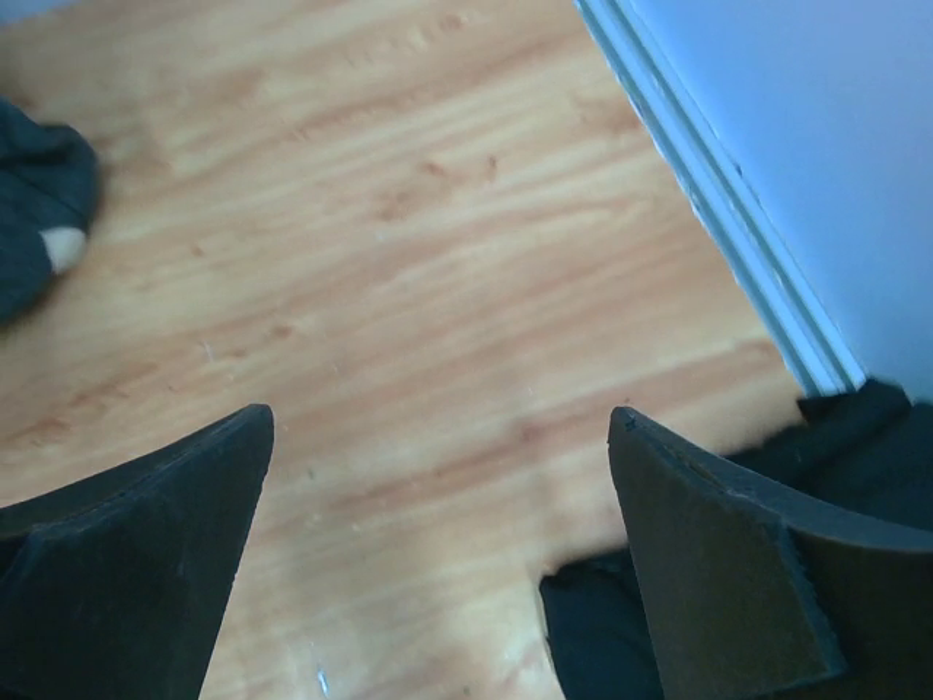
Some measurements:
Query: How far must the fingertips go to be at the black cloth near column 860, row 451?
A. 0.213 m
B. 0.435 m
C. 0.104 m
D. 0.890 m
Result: A.
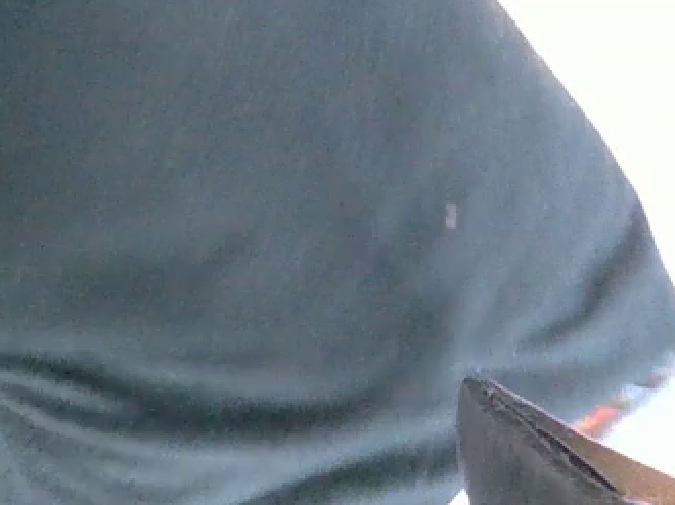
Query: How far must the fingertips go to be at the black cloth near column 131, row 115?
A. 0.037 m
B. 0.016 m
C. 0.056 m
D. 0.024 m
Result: C.
